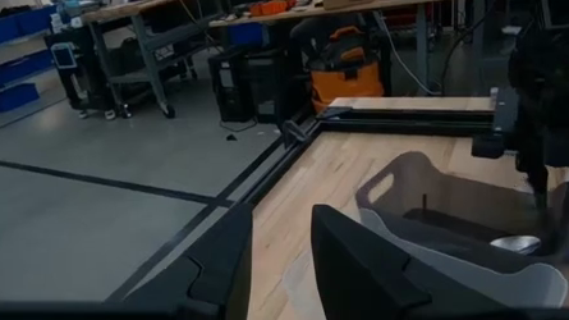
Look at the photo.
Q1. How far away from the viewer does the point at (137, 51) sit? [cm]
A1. 391 cm.

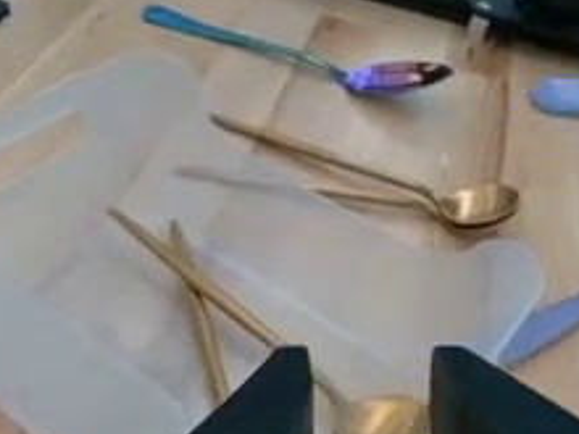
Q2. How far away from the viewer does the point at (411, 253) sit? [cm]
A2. 43 cm.

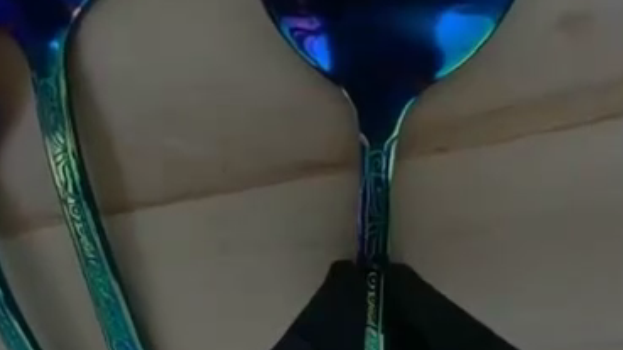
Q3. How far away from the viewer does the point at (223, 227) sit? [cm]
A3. 11 cm.

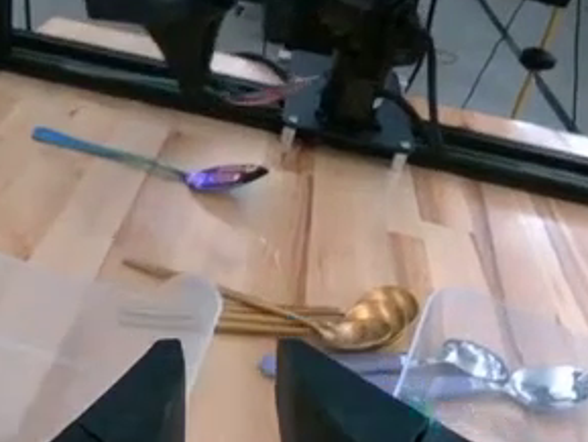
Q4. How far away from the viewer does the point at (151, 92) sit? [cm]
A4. 65 cm.

